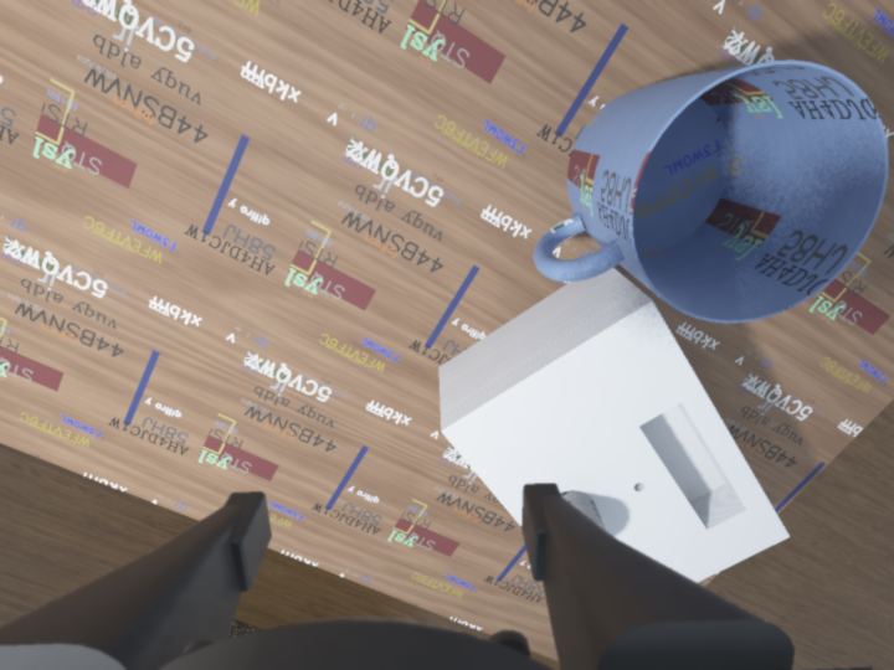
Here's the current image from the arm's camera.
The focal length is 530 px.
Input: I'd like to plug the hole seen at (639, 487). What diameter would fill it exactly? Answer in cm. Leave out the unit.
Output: 0.6
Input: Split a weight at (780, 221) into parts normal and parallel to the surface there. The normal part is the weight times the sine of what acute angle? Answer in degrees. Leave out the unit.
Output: 1
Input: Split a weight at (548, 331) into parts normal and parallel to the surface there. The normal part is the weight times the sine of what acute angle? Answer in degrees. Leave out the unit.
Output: 0
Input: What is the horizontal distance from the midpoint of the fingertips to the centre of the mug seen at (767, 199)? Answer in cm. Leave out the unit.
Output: 14.2
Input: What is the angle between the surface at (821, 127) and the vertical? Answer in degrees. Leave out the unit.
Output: 1
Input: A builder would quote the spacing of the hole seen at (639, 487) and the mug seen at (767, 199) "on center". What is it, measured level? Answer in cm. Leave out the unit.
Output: 16.2
